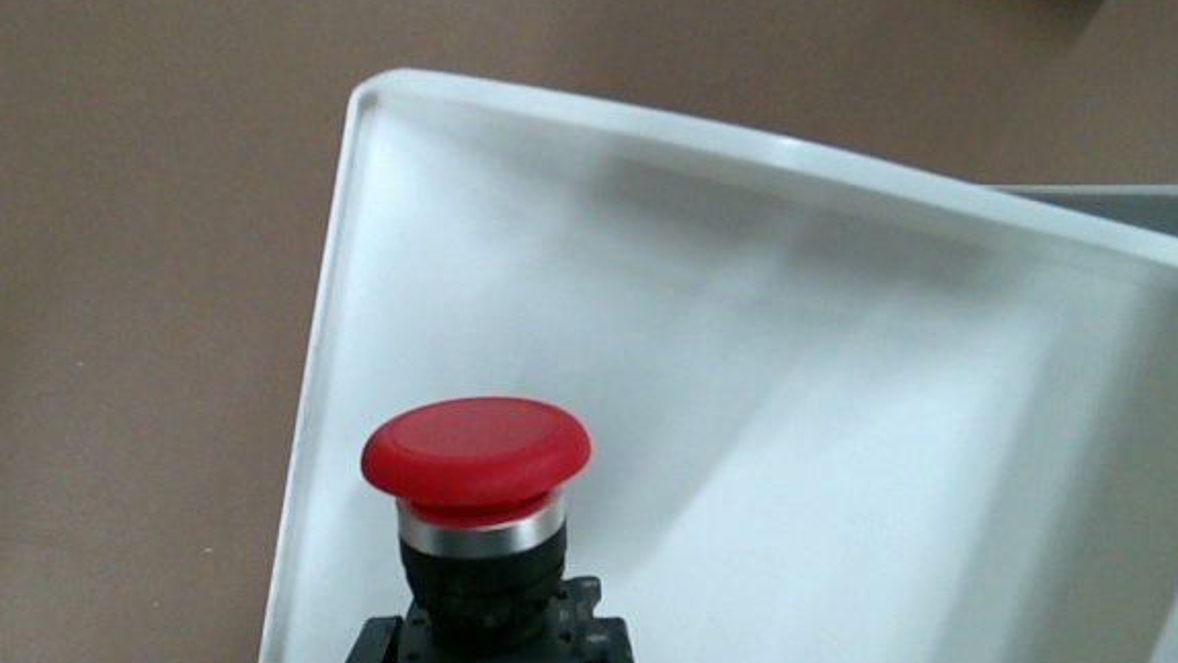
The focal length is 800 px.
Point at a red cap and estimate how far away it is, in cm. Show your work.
Position in the image: (470, 462)
Opposite edges: (371, 482), (588, 438)
Apparent span = √((588 − 371)² + (482 − 438)²) = 221 px
Actual span ≈ 3.7 cm
Depth = focal length × actual span / apparent span = 800 × 3.7 / 221 = 13.4 cm
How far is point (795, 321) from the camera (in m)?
0.19
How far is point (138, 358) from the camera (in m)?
0.32
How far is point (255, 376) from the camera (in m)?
0.33
